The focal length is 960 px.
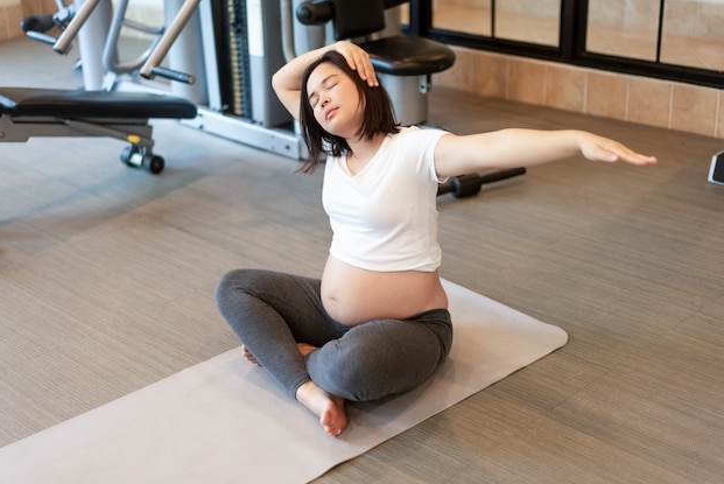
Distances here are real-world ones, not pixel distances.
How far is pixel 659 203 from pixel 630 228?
235mm

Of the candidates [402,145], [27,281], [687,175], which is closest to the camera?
[402,145]

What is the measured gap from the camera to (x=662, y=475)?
1.81 meters

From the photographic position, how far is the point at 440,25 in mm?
4415

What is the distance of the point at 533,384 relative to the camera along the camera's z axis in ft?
6.94

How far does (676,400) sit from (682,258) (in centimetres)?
74

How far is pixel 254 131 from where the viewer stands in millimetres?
3680

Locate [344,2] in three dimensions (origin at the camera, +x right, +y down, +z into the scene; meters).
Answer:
(-0.06, -0.84, 3.35)

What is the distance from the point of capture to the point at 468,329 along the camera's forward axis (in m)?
2.33

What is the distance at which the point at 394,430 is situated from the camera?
1963 mm

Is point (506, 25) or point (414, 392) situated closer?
point (414, 392)

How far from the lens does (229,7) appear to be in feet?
12.0

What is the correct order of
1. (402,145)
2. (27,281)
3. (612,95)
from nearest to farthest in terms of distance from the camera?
(402,145), (27,281), (612,95)

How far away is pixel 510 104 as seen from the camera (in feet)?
13.5

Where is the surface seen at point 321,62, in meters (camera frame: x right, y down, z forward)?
(-0.08, -0.36, 1.93)

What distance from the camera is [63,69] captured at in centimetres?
474

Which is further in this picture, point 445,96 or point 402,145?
point 445,96

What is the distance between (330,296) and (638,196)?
1.44m

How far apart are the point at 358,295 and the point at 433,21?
2.67m

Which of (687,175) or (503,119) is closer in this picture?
(687,175)

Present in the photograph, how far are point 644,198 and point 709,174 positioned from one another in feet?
0.96

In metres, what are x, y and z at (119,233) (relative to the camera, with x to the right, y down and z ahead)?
(-0.75, -0.03, 2.97)

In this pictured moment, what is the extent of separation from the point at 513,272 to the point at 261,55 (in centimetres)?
146
